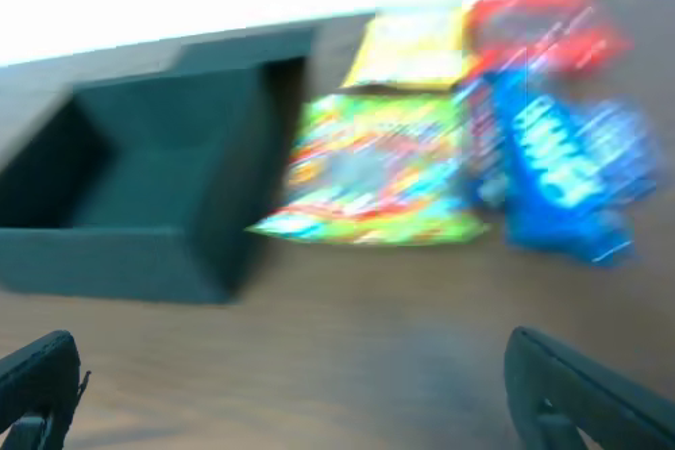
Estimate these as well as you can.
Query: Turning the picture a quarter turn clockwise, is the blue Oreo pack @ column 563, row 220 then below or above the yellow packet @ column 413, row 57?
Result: below
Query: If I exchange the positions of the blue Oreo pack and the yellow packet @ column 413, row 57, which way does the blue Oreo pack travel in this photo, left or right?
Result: left
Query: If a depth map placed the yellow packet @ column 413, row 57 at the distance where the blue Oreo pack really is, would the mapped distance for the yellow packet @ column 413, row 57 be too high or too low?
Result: too low
